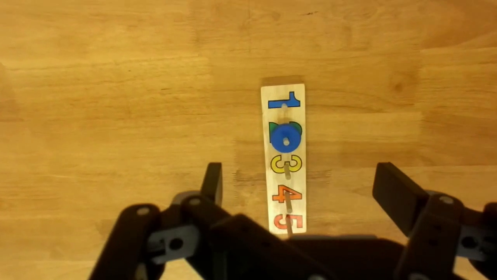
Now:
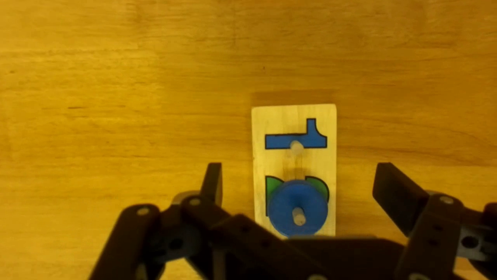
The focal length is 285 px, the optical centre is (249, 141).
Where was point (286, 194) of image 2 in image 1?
[279, 130]
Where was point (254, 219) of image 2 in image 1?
[263, 145]
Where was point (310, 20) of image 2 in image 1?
[290, 37]
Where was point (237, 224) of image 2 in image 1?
on the gripper
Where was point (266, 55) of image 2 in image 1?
[267, 57]
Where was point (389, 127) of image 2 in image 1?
[333, 94]
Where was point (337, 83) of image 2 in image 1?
[305, 71]
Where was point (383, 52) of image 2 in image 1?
[329, 54]
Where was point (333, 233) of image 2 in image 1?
[305, 150]
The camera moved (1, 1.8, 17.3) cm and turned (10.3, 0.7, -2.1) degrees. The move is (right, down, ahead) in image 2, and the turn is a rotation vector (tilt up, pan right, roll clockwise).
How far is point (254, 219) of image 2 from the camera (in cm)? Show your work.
Same point in image 1: (263, 145)
Lens distortion: small
Without the rotation = (263, 145) rotated by (-10.3, -0.7, 2.1) degrees = (259, 197)
Shift in y = 197 − 219 = -22 px
Pixels from centre = 197 − 141 = 56 px
Depth = (focal length × move down − pixels from centre × move ahead) / shift = (285 × 1.8 − 56 × 17.3) / (-22) = (513 − 968.8) / (-22) = -455.8 / (-22) = 20.7 cm
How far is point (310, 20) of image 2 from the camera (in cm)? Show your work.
Same point in image 1: (290, 37)
Lens distortion: small
Without the rotation = (290, 37) rotated by (-10.3, -0.7, 2.1) degrees = (287, 94)
Shift in y = 94 − 20 = 74 px
Pixels from centre = 94 − 141 = -47 px
Depth = (focal length × move down − pixels from centre × move ahead) / shift = (285 × 1.8 − (-47) × 17.3) / 74 = (513 − (-813.1)) / 74 = 1326.1 / 74 = 17.9 cm
